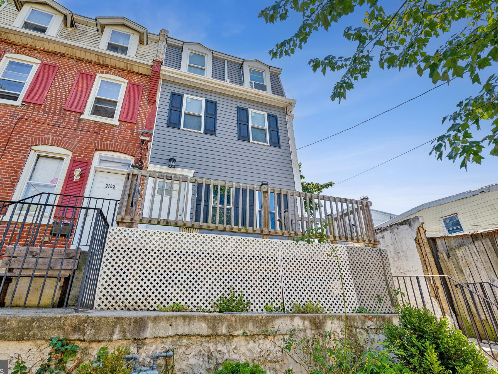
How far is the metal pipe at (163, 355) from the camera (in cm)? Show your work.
Endpoints: (151, 367), (173, 351)
Actual size ≈ 29.1 cm
Apparent size = √((173 - 151)² + (367 - 351)²) = 27 px
Focal length ≈ 240 px
Depth = focal length × actual size / apparent size = 240 × 29.1 / 27 = 258.7 cm
